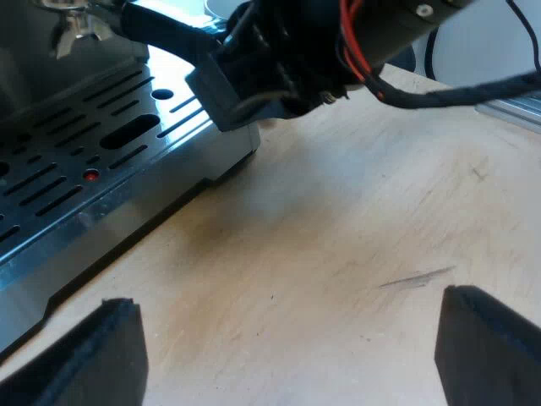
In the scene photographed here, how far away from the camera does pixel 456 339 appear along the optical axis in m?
0.109

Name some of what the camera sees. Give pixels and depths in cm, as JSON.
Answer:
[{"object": "bare pale wooden board", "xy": [337, 244], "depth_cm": 41.1}, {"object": "espresso machine", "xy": [25, 76], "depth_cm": 38.9}, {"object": "ribbed metal rail", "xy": [511, 110], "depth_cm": 55.9}]

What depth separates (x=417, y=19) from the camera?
23.4 centimetres

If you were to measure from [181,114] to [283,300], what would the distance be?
175 millimetres

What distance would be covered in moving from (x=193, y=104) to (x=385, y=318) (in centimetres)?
23.3

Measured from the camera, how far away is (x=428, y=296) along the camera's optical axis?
38.1 cm

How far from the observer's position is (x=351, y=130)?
1.745 feet

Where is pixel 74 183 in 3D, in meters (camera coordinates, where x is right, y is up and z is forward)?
(-0.137, 0.022, 0.350)

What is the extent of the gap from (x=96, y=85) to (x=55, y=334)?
0.217 m

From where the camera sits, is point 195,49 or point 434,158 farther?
point 434,158

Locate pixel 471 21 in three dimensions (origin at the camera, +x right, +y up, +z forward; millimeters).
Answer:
(468, 470, 1250)

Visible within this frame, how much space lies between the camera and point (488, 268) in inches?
16.06

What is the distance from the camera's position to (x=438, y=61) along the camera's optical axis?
4.481 feet

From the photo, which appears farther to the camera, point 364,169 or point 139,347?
point 364,169

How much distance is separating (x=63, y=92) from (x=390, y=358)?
327 mm

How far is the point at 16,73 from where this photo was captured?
0.381m

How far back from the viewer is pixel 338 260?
39.8cm

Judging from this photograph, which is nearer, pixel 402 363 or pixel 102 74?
pixel 402 363
